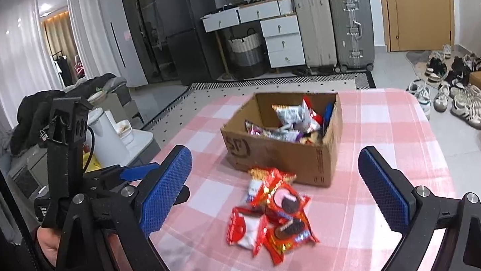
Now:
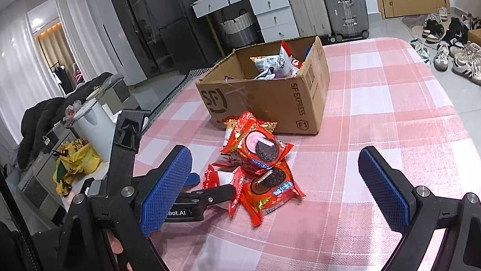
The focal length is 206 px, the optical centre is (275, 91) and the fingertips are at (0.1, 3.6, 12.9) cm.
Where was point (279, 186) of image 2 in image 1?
[299, 234]
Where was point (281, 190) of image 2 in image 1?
[301, 237]
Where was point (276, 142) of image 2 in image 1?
[298, 196]
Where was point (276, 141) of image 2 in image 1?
[298, 196]
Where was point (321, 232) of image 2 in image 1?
[330, 270]
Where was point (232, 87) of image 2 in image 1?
[259, 141]
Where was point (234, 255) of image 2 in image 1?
out of view
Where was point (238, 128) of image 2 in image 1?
[267, 184]
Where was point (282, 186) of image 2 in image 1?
[302, 234]
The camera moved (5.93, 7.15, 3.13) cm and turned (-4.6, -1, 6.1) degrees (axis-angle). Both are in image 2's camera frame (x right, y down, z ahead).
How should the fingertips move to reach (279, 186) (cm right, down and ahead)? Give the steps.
Same point in image 1: (299, 234)
Lens distortion: too large to triangulate
Depth by eye ≈ 24.2 cm
Right of the camera ≈ 0.5 cm
Down from the camera ≈ 12.1 cm
From the fingertips = (right, down, depth) − fingertips = (0.5, 12.1, 24.2) − (0.1, 3.6, 12.9) = (0.4, 8.5, 11.3) cm
Would the fingertips close on that exact spot? no
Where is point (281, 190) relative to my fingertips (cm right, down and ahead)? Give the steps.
Same point in image 1: (301, 237)
Lens distortion: too large to triangulate
Depth by eye ≈ 23.6 cm
Right of the camera ≈ 0.8 cm
Down from the camera ≈ 12.3 cm
From the fingertips = (right, down, depth) − fingertips = (0.8, 12.3, 23.6) − (0.1, 3.6, 12.9) = (0.7, 8.7, 10.7) cm
Would the fingertips close on that exact spot? no
